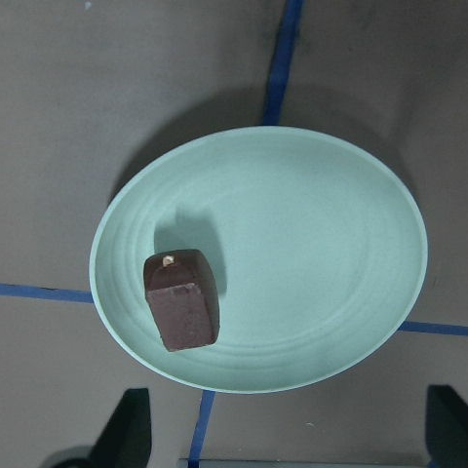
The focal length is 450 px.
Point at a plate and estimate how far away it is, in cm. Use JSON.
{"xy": [307, 228], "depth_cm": 27.4}
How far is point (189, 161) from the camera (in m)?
0.231
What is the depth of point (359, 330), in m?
0.310
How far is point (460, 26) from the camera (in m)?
0.220
